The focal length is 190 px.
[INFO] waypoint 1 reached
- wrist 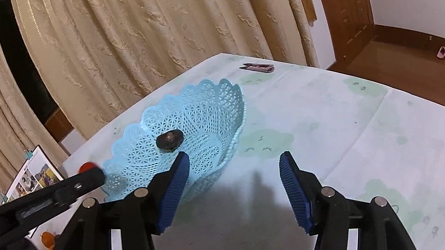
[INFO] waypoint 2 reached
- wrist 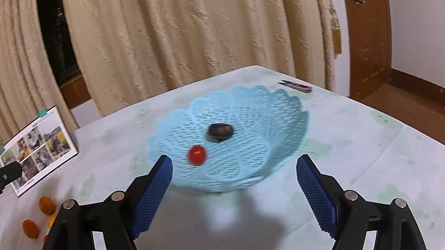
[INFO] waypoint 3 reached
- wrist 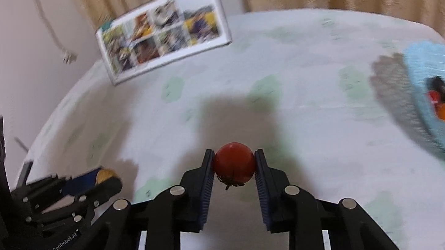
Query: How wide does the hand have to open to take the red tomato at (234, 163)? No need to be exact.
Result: Around 3 cm across.
